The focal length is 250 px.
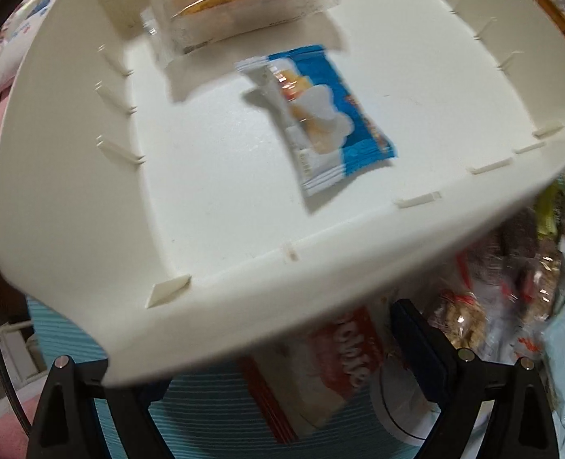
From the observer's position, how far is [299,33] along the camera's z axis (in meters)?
0.109

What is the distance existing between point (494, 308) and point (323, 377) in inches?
4.08

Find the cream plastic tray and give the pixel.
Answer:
(212, 209)

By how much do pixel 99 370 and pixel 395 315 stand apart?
0.386 feet

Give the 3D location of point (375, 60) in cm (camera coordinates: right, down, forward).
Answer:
(5.0, -9.4, 10.7)

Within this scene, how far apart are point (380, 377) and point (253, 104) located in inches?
5.63

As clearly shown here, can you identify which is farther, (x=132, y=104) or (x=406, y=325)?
(x=132, y=104)

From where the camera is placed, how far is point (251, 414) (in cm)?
9.8

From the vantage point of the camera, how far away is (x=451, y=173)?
0.103m

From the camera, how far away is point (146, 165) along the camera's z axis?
0.105 metres

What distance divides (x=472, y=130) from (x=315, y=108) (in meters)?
0.095

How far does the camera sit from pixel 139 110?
4.21 inches

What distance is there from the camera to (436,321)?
0.316 ft

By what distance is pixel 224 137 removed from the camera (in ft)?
0.346

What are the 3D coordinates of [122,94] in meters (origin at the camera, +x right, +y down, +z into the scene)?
(-0.093, -0.078, 0.106)

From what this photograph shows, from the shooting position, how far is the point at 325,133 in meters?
0.102
